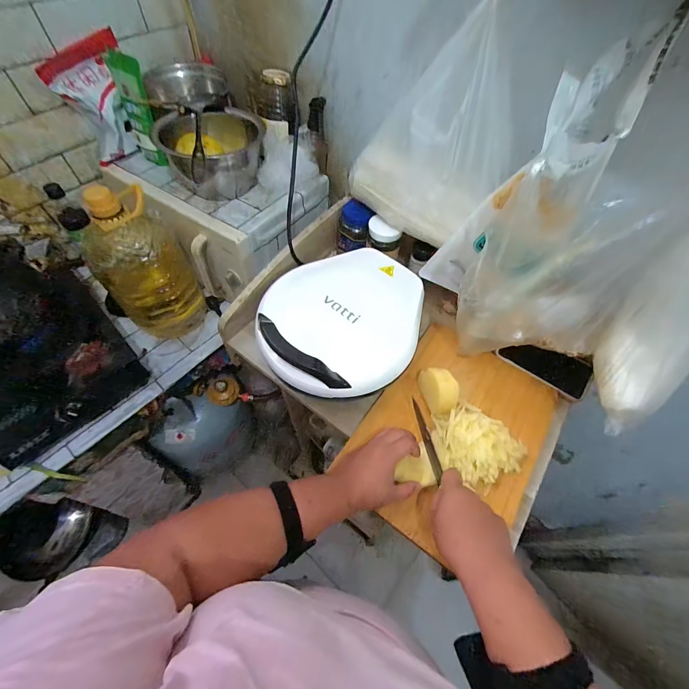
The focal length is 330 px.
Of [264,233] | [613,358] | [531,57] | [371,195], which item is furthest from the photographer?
[264,233]

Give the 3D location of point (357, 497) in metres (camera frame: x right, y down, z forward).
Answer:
(0.017, 0.199, 0.436)

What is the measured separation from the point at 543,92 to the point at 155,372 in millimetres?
863

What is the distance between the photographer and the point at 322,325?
0.534 m

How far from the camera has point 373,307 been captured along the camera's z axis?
570 millimetres

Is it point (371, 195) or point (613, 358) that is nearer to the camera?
point (613, 358)

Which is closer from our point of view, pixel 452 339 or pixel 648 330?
pixel 648 330

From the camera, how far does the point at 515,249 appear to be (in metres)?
0.451

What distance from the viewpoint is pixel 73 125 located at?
71.2 centimetres

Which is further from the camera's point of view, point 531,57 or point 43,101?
point 43,101

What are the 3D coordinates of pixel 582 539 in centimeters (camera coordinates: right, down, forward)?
(70.2, 57.6, 98.6)

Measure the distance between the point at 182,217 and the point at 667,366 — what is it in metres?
0.813

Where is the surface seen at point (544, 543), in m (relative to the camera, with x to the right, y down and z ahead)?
(0.663, 0.660, 1.112)

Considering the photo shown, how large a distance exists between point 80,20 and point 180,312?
0.582 m

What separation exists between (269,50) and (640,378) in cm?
91.4

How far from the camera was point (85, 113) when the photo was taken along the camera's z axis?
0.703 m

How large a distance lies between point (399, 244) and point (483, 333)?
0.871 ft

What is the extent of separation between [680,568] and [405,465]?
2.598 ft

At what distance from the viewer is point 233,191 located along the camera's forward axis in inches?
27.48

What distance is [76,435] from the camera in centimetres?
67.3

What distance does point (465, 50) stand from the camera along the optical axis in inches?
16.75

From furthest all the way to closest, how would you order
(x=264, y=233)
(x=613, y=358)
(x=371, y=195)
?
1. (x=264, y=233)
2. (x=371, y=195)
3. (x=613, y=358)

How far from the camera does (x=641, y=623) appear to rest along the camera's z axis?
0.830 metres
